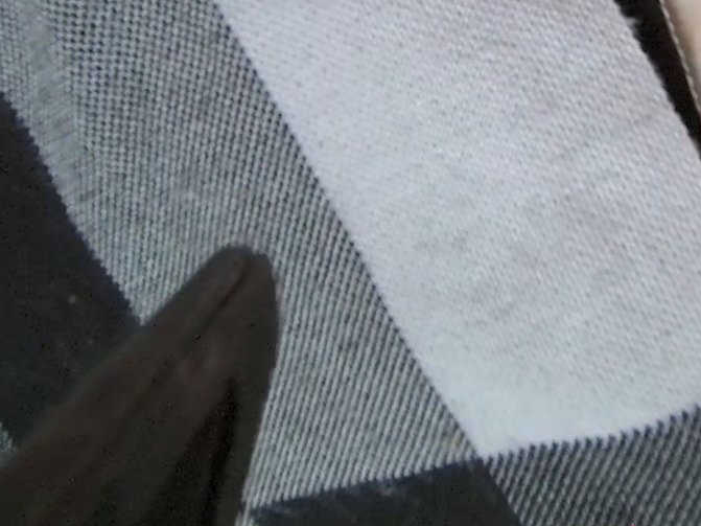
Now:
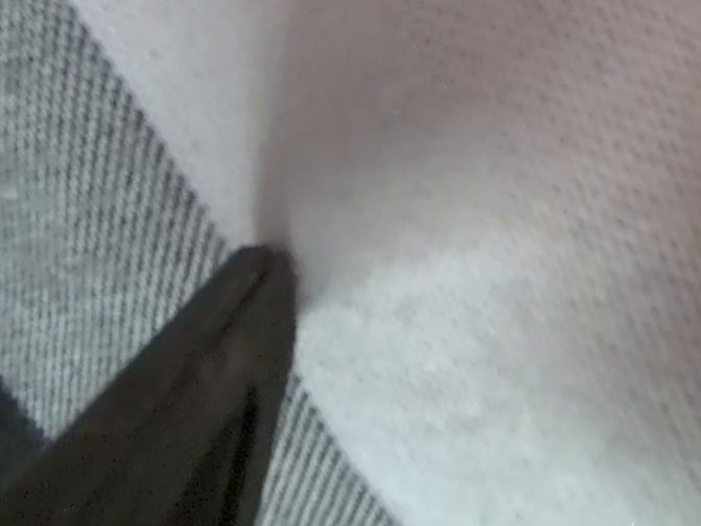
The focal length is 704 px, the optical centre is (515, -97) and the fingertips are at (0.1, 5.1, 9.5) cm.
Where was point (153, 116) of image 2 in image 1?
[294, 127]
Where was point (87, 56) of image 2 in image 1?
[255, 90]
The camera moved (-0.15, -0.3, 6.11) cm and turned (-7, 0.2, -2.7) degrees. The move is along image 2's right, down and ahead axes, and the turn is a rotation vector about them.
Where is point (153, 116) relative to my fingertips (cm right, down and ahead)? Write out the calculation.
Match in image 1: (294, 127)
Lens distortion: small
Without the rotation = (294, 127) rotated by (7, -0.2, 2.7) degrees = (290, 25)
Disparity in x = 290 - 153 = 137 px
Pixels from centre = 290 - 515 = -225 px
Depth = (focal length · move right - pixels from centre · move ahead) / disparity = (704 · (-0.15) - (-225) · 6.11) / 137 = (-105.6 - (-1374.75)) / 137 = 1269.15 / 137 = 9.3 cm
Right of the camera ≈ -4.9 cm
Down from the camera ≈ 2.6 cm
From the fingertips = (right, down, depth) - fingertips = (-4.9, 2.6, 9.3) - (0.1, 5.1, 9.5) = (-5.0, -2.5, -0.2) cm
Would closing now pinch that exact spot? no
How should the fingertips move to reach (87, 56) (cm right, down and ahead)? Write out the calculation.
Match in image 1: (255, 90)
Lens distortion: small
Without the rotation = (255, 90) rotated by (7, -0.2, 2.7) degrees = (252, -12)
Disparity in x = 252 - 87 = 165 px
Pixels from centre = 252 - 515 = -263 px
Depth = (focal length · move right - pixels from centre · move ahead) / disparity = (704 · (-0.15) - (-263) · 6.11) / 165 = (-105.6 - (-1606.93)) / 165 = 1501.33 / 165 = 9.1 cm
Right of the camera = (x - centre x) · depth / focal length = (87 - 515) · 9.1 / 704 = -5.5 cm
Down from the camera = (y - centre y) · depth / focal length = (56 - (-97)) · 9.1 / 704 = 2.0 cm
From the fingertips = (right, down, depth) - fingertips = (-5.5, 2.0, 9.1) - (0.1, 5.1, 9.5) = (-5.6, -3.1, -0.4) cm
Would closing now pinch that exact spot? no
